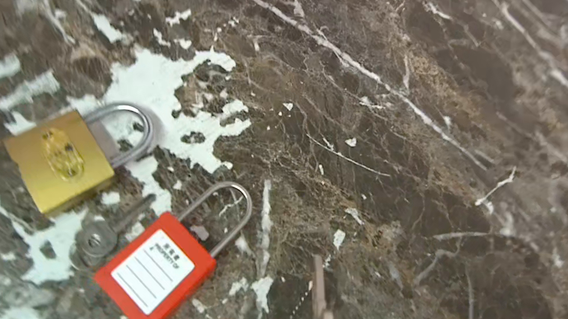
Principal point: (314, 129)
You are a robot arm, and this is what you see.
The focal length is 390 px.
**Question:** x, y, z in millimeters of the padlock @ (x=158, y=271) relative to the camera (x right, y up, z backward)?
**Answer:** (-80, -63, -198)

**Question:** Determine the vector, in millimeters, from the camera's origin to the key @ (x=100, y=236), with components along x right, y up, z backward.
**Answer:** (-118, -50, -214)

